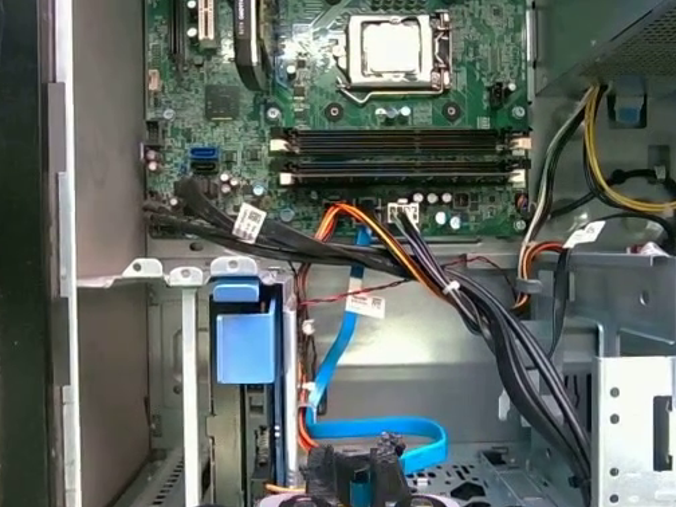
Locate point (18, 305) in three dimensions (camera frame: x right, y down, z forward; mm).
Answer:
(-110, 18, 177)

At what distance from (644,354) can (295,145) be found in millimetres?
215

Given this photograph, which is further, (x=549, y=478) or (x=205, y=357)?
(x=549, y=478)

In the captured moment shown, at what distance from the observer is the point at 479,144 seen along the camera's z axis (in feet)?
1.104

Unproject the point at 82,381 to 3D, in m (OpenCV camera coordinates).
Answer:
(-0.119, 0.060, 0.242)

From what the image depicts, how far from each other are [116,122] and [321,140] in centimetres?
11.9

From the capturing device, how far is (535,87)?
35.2 centimetres

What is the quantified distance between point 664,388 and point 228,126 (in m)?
0.268

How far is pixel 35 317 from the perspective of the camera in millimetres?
178

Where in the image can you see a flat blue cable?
(376, 433)

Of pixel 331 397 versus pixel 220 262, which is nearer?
pixel 220 262

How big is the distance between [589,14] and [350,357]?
0.244 m

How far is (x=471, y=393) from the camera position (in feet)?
1.186

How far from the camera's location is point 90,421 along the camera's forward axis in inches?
9.71

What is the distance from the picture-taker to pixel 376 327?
0.359 metres

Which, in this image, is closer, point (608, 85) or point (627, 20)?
point (627, 20)

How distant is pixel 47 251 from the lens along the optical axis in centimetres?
18.0

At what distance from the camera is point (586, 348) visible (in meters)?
0.351
